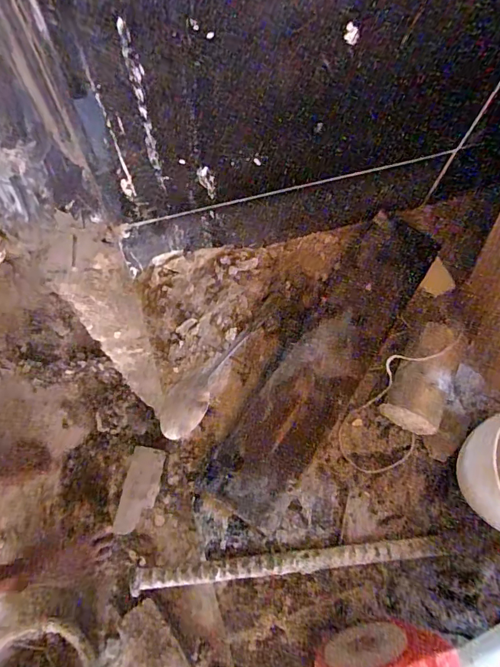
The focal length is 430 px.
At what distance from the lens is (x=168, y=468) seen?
1052 millimetres

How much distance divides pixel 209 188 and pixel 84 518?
938 mm

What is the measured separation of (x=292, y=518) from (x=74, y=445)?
861 millimetres

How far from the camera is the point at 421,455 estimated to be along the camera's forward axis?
359 millimetres

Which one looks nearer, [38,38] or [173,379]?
[38,38]

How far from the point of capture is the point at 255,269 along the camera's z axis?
403 mm

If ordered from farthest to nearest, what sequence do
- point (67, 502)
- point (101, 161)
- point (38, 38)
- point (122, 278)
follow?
1. point (67, 502)
2. point (122, 278)
3. point (101, 161)
4. point (38, 38)

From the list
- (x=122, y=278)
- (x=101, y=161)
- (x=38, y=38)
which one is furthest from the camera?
(x=122, y=278)

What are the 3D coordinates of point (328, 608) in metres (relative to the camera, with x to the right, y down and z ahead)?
(0.058, 0.201, 0.317)

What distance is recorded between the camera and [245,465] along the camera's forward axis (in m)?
0.339

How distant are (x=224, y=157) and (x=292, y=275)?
0.140 meters

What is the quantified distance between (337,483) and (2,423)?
3.288 feet

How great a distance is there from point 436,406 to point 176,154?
0.855 ft

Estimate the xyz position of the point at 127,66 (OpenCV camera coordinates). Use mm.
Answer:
(-62, -135, 218)

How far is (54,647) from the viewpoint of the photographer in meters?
0.788

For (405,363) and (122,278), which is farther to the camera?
(122,278)

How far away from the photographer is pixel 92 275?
408 millimetres

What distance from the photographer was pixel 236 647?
309 mm

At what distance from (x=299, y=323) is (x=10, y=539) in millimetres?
975

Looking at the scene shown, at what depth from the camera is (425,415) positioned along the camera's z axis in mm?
325

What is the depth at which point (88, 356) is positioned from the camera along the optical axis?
44.51 inches

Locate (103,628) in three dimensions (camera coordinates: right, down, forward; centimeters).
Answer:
(-31.2, 62.8, 92.3)

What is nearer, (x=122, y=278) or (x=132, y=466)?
(x=122, y=278)
